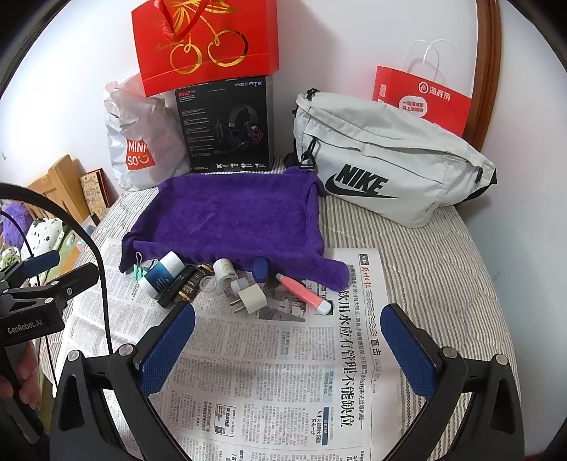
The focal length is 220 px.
Query: For this image, is the camera closer to the point at (208, 199) or not, when compared with the point at (218, 275)?
a: Yes b: No
Result: b
Query: Which lies at the greater depth: the point at (302, 398) or the point at (267, 168)?
a: the point at (302, 398) b: the point at (267, 168)
Result: b
Query: How much further from the lens than the point at (264, 281) is the point at (375, 204)?
a: 61 mm b: 100 mm
Result: b
